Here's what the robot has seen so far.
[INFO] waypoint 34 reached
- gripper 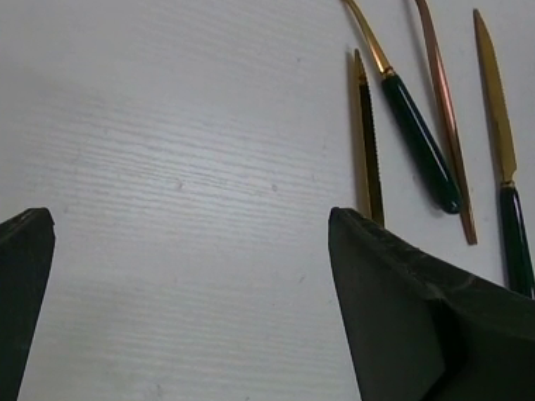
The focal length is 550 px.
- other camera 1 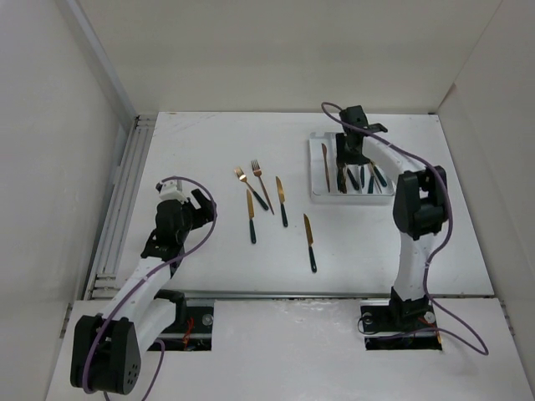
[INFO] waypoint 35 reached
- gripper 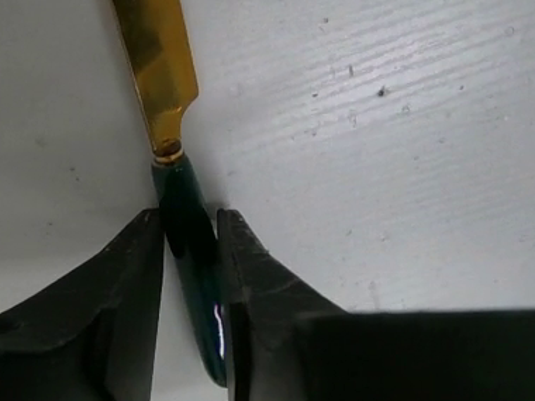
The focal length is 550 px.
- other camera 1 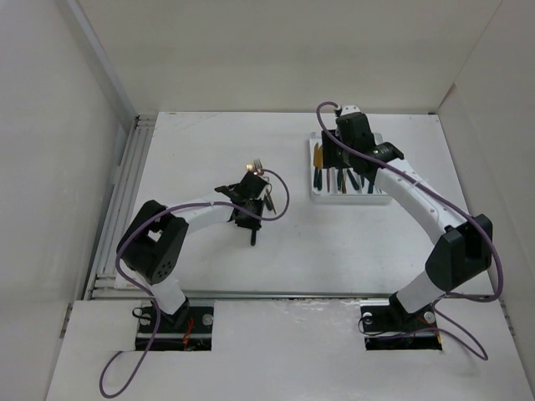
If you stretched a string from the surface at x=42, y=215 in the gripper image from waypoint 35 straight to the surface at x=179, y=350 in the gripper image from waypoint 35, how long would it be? 0.064 m
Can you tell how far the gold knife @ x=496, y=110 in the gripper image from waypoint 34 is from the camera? 0.347 m
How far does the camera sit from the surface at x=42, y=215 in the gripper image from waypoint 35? 0.140 m
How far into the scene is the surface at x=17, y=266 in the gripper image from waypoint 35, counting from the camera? 0.146 m
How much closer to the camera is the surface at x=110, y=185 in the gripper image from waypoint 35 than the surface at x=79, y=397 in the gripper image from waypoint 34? 0.070 m
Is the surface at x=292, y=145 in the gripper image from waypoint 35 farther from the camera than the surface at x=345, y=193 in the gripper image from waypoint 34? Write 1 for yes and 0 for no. 0
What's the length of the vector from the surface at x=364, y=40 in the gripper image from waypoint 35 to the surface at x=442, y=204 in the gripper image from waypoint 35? 0.058 m
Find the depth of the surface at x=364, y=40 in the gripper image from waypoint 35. 0.134 m
